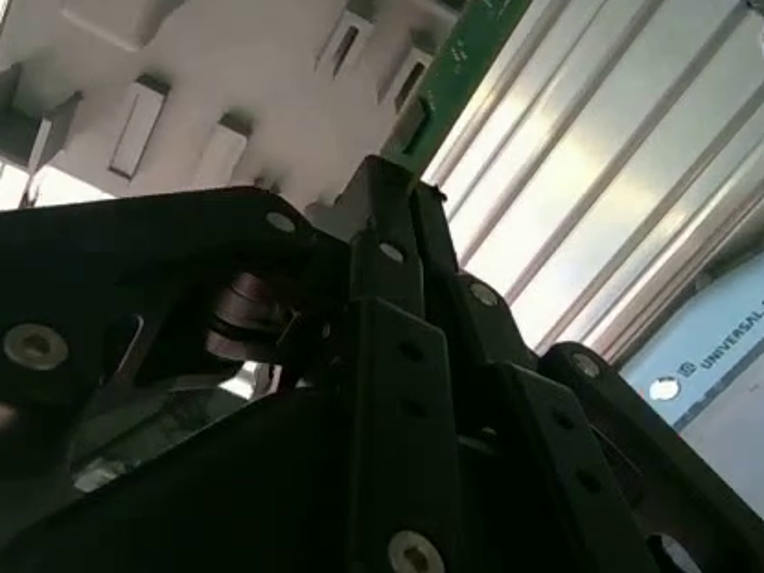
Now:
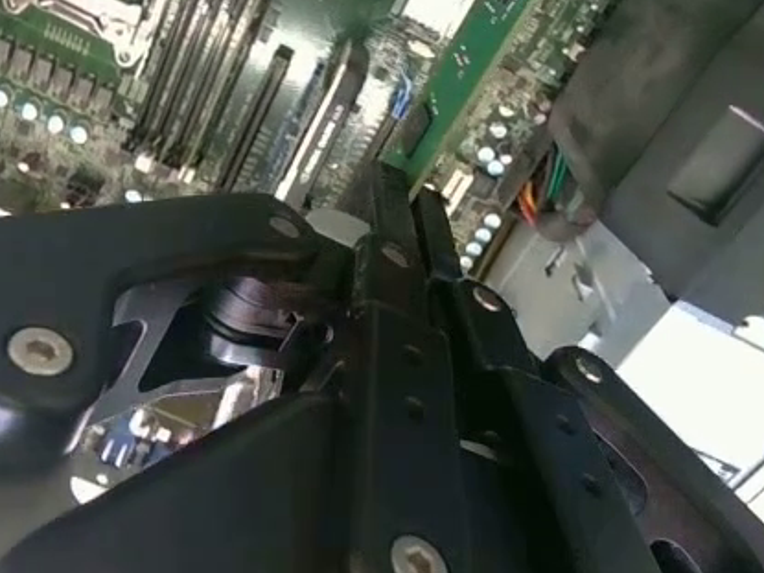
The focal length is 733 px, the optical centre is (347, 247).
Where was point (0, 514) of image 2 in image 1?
on the gripper
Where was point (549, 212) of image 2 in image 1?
out of view
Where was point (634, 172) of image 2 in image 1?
out of view
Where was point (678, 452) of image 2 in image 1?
on the gripper
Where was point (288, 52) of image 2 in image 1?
out of view
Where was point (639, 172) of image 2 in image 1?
out of view
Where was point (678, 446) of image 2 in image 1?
on the gripper
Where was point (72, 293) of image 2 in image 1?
on the gripper
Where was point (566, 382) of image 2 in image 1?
on the gripper
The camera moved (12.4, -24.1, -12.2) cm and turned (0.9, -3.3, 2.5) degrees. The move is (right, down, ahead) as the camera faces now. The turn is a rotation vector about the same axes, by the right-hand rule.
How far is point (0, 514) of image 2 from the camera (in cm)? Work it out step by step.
Same point in image 1: it moves with the camera, so can't triangulate
Estimated depth ≈ 6.8 cm
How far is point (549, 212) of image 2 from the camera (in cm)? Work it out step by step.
Same point in image 1: out of view, so can't triangulate
Estimated depth ≈ 30.8 cm
